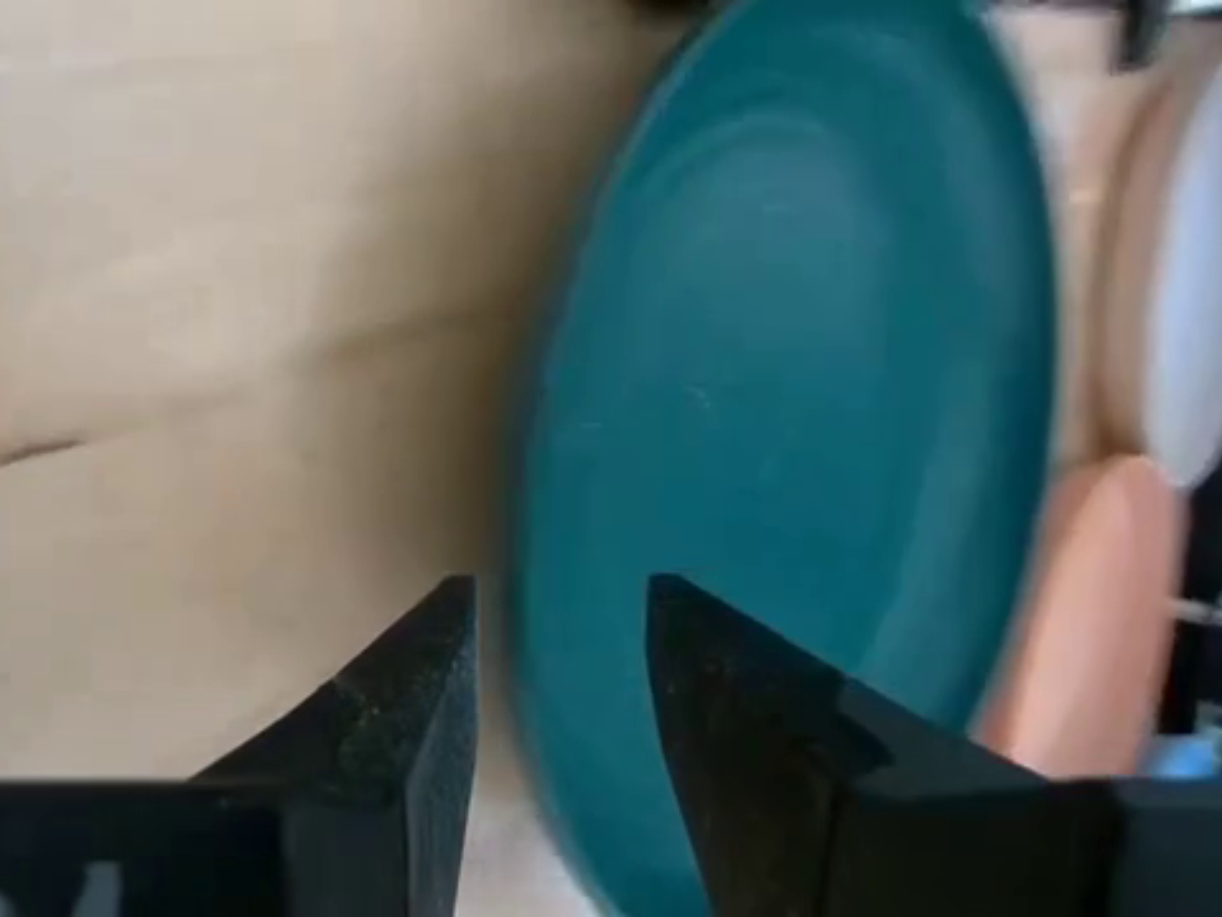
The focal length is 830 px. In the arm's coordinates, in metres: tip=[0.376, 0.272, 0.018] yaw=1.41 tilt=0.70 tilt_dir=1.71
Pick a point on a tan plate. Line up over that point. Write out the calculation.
Tan plate: pixel (1078, 689)
Where the gripper would land: (440, 555)
Offset right in the picture ≈ 0.349 m
Offset up in the picture ≈ -0.124 m
Picture right, in the arm's axes = (cos(yaw), sin(yaw)) = (cos(1.41), sin(1.41)) = (0.160, 0.987)
Picture up, in the arm's axes = (-sin(yaw), cos(yaw)) = (-0.987, 0.160)
Move = offset right × picture right + offset up × picture up = 0.349 × (0.160, 0.987) + (-0.124) × (-0.987, 0.160) = (0.178, 0.325) m
New position = tip + move = (0.376, 0.272) + (0.178, 0.325) = (0.554, 0.597) m
Length of the move = √(0.178² + 0.325²) = 0.371 m
Lined up already (within 0.02 m)? 0.371 ≥ 0.02, so no
